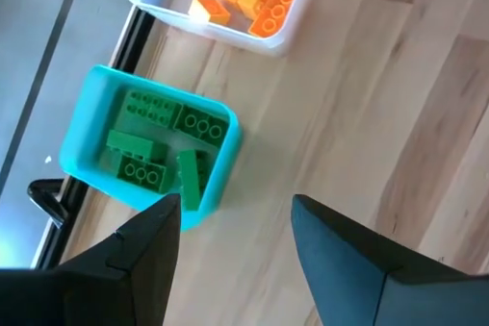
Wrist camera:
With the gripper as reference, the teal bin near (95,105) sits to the left.
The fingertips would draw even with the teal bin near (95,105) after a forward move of 11 in.
